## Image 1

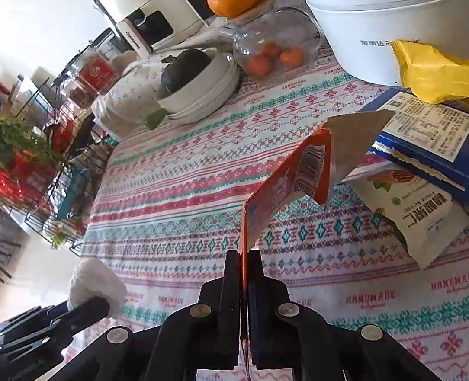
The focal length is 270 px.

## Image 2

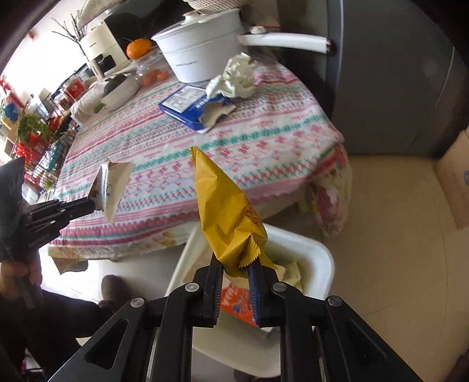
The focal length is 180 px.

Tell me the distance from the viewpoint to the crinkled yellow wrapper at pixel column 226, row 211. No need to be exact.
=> 0.11 m.
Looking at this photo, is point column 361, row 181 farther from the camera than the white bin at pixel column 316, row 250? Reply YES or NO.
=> YES
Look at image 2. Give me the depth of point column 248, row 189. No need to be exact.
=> It's 0.23 m away.
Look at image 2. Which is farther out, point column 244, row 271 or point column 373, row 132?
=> Point column 373, row 132 sits farther back.
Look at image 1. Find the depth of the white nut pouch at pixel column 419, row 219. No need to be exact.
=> 0.18 m, roughly.
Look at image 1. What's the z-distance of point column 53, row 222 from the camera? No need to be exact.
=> 0.62 m or so.
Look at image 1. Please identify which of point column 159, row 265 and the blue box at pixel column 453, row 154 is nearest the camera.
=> Should be the blue box at pixel column 453, row 154.
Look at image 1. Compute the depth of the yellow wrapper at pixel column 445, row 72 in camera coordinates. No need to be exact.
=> Roughly 0.16 m from the viewpoint.
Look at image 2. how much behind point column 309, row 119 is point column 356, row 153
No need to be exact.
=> Point column 356, row 153 is farther by 0.26 m.
